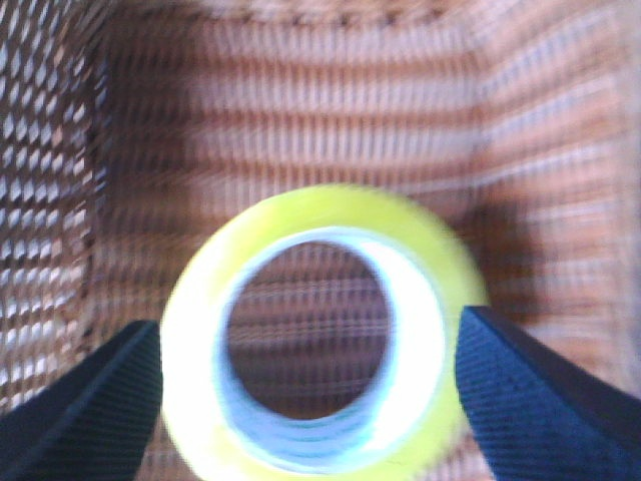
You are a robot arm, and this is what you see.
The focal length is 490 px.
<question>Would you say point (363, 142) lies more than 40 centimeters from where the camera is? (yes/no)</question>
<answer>no</answer>
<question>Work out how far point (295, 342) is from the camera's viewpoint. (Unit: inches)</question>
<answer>8.7</answer>
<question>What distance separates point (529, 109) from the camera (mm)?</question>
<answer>207</answer>
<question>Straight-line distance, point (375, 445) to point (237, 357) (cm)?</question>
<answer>7.1</answer>
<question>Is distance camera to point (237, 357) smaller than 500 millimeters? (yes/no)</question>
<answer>yes</answer>
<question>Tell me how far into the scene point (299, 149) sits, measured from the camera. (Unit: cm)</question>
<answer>22.2</answer>
